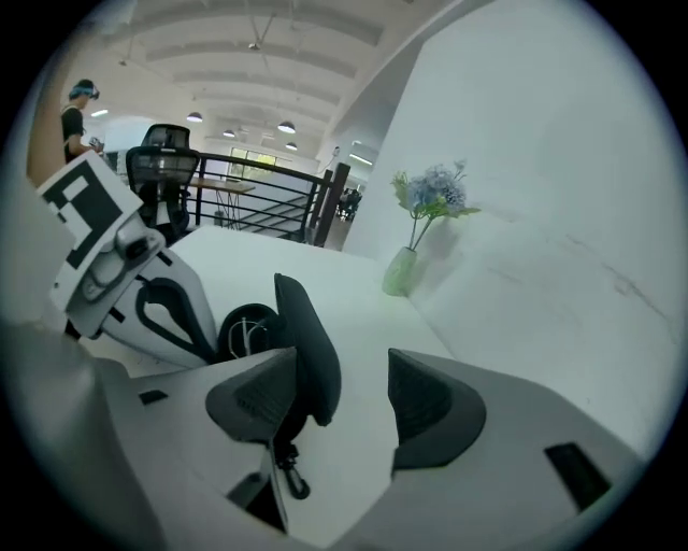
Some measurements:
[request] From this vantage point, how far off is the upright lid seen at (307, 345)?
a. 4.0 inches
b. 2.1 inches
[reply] a
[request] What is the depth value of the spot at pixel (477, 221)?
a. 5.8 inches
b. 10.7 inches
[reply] b
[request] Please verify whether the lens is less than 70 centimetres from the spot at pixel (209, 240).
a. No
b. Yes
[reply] b
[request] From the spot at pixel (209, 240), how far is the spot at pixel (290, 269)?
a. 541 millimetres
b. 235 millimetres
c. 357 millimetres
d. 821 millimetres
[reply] b
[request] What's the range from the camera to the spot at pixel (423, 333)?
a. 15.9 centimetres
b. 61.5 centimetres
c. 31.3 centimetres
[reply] c
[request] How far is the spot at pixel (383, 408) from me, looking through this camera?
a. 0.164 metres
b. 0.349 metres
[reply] a
